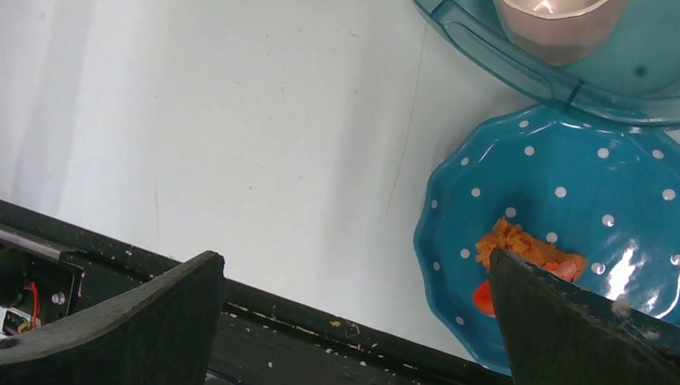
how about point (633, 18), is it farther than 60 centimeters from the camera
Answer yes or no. no
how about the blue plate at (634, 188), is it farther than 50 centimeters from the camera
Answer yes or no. no
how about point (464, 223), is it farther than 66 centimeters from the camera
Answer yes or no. no
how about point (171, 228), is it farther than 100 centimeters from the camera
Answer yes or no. no
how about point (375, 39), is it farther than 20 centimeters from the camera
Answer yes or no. yes
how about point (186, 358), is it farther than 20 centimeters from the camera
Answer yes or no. no
